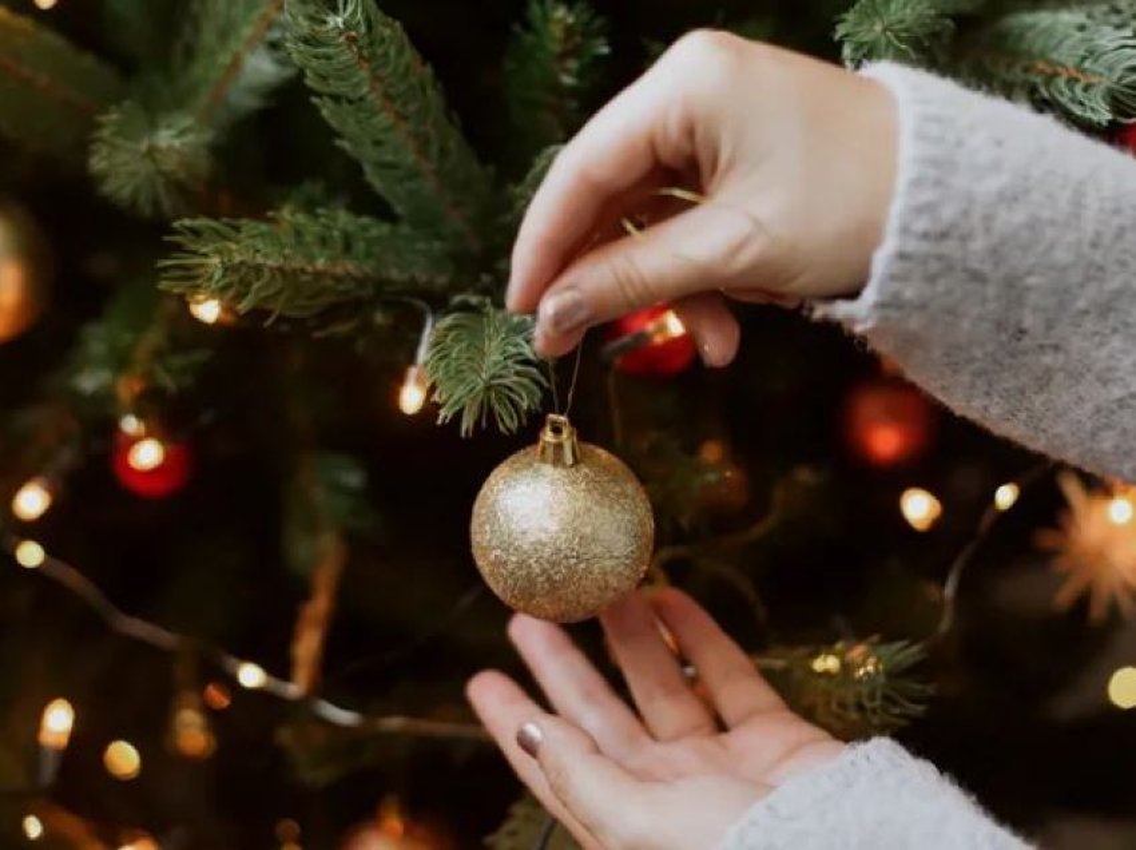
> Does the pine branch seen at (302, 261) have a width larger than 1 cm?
Yes
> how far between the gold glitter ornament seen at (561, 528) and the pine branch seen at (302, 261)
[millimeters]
124 mm
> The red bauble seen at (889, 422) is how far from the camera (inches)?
33.1 in
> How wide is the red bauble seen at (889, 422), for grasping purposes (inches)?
1.6 in
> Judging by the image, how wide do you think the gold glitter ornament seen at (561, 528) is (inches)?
2.4 in
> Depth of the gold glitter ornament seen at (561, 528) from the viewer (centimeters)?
64.2 cm
